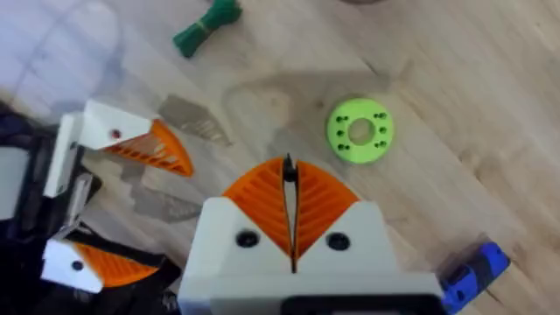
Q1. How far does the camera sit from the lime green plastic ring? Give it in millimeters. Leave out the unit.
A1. 436

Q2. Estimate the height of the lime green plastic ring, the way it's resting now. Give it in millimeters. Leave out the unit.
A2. 21

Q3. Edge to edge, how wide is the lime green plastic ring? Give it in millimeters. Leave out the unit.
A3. 91

